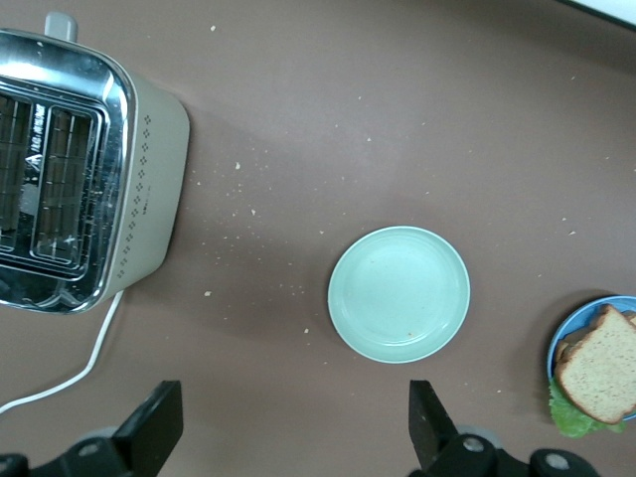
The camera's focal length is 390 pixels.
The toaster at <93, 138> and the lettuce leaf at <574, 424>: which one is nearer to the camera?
toaster

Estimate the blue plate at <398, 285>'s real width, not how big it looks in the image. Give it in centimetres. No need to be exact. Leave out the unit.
20

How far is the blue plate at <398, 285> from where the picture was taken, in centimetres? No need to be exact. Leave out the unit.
55

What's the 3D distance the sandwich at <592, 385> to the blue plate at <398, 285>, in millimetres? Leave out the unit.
302

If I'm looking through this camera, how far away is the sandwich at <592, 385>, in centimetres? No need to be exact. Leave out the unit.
53

